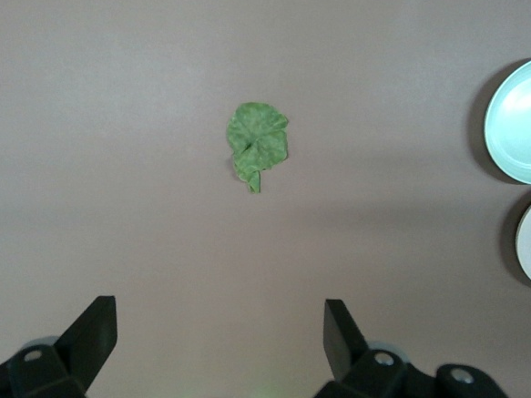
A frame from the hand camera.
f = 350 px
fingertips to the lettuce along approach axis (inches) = 16.7
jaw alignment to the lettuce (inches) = right 1.3; up 3.7
